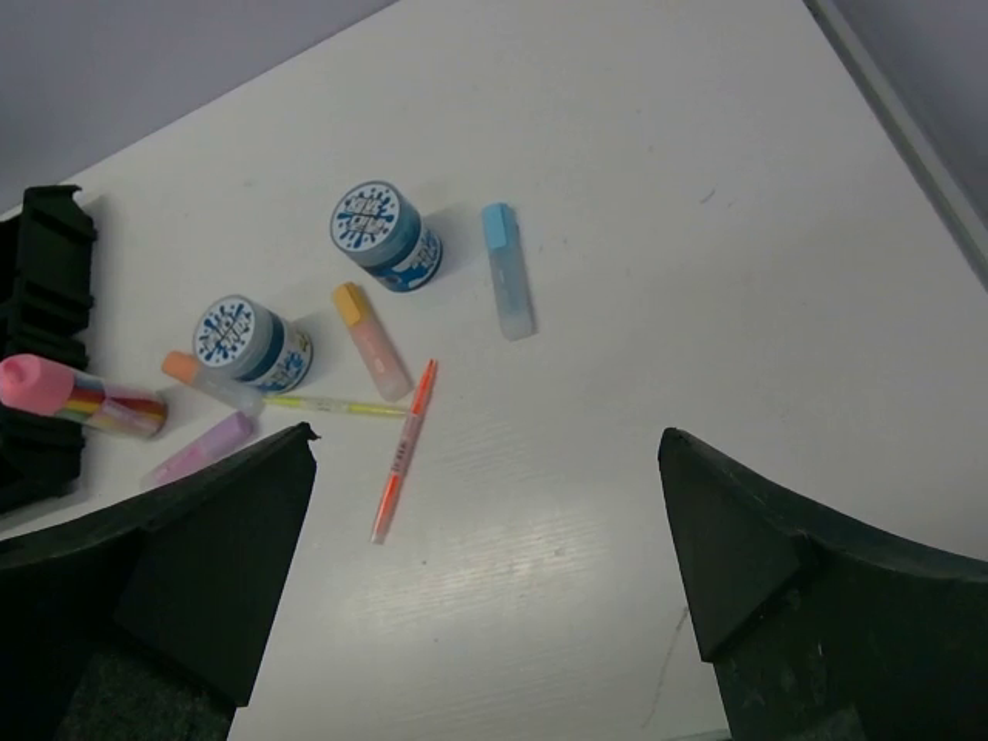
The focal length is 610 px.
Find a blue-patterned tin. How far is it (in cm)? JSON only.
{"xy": [378, 230], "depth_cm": 44.7}
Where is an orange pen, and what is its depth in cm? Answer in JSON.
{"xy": [412, 423], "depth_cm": 46.3}
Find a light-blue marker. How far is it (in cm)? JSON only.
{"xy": [502, 240], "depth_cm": 47.3}
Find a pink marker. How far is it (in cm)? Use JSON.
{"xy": [235, 431], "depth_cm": 50.3}
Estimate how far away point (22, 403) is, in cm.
45.0
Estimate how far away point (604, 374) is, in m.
0.43
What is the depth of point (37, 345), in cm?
56.3
